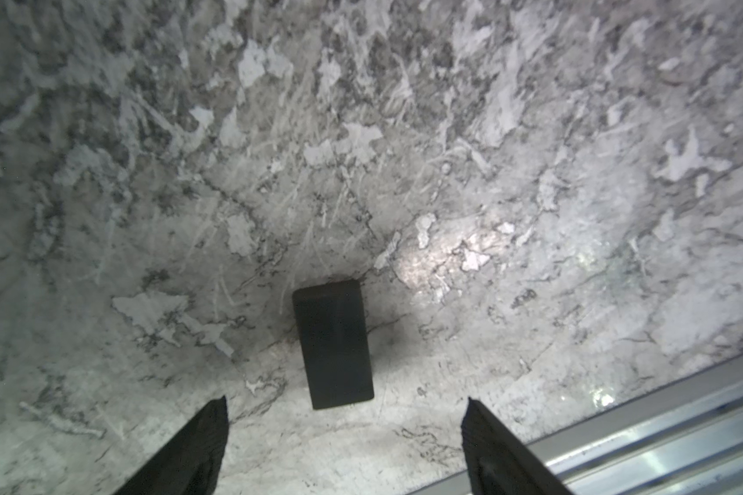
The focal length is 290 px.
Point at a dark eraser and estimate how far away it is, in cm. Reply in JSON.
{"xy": [328, 305], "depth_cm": 10.2}
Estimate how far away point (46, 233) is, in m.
0.095
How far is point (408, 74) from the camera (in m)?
0.092
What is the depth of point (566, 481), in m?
0.142
